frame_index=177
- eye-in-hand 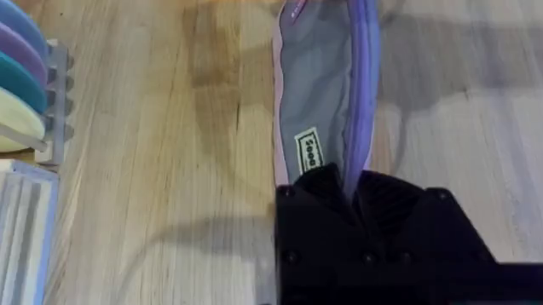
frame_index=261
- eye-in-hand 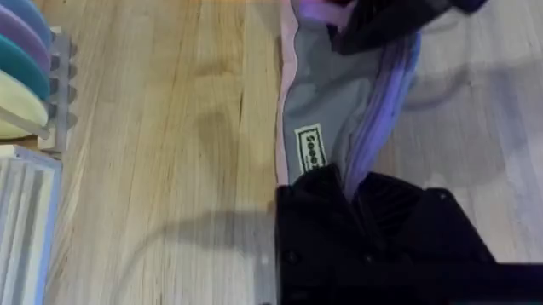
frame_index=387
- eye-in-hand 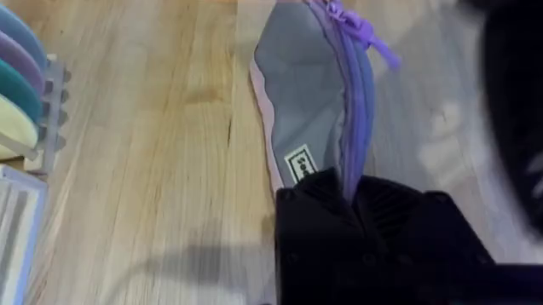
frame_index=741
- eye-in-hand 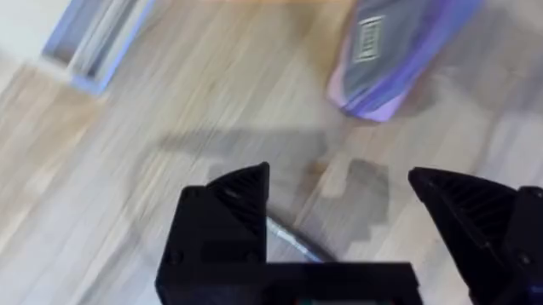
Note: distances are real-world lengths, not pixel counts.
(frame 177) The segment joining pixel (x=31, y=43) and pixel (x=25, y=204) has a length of 13cm.
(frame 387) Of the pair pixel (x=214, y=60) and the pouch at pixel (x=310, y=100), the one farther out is pixel (x=214, y=60).
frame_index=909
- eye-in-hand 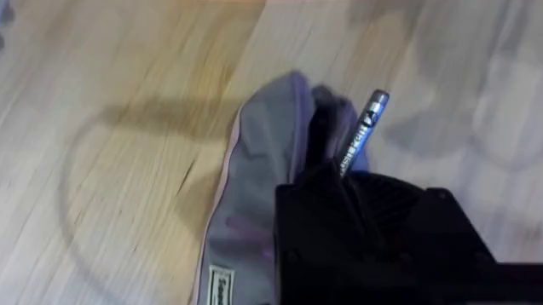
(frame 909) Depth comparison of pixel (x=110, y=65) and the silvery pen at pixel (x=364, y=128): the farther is pixel (x=110, y=65).
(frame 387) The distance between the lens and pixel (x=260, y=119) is 30cm.
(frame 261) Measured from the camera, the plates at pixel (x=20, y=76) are 23cm away.
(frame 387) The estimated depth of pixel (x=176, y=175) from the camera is 28cm.
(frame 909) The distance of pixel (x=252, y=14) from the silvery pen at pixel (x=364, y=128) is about 15cm.
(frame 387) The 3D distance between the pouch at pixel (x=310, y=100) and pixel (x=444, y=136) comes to 16cm.
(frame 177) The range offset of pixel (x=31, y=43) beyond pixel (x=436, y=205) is 12cm.
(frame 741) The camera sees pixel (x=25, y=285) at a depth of 30cm.
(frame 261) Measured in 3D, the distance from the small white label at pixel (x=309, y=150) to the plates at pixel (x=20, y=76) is 22cm.
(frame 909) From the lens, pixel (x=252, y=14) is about 27cm away.
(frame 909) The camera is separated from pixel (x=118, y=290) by 24cm.
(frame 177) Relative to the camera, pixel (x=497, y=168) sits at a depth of 27cm.
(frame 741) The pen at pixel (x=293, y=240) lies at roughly 32cm from the camera.
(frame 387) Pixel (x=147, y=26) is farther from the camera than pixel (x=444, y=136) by 5cm.
